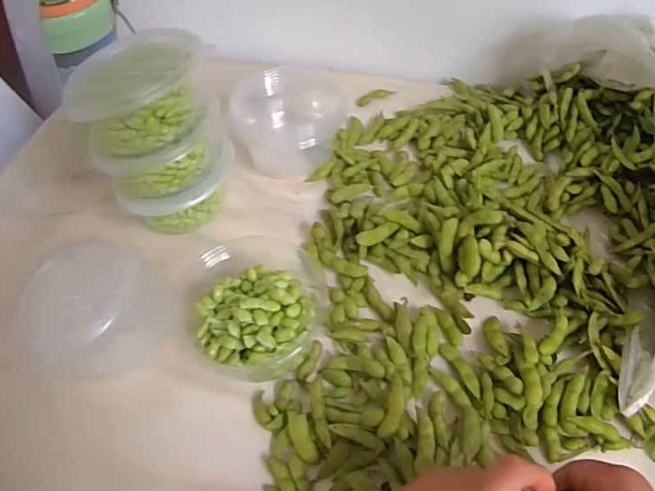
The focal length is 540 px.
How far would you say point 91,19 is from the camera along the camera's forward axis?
0.477 m

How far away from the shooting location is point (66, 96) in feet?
1.229

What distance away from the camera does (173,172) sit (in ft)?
1.397

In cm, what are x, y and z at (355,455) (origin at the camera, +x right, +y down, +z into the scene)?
(1.5, 14.3, 35.0)

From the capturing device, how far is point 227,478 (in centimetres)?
35.1

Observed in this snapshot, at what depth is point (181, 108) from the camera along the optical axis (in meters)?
0.381

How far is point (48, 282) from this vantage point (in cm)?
42.7

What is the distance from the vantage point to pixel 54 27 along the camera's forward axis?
0.467 metres

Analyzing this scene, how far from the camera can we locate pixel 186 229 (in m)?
0.493

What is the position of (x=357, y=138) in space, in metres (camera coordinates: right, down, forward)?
(0.031, -0.116, 0.581)

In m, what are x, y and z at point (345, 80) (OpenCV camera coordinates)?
(0.019, -0.210, 0.672)

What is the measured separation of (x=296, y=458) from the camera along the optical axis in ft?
1.178
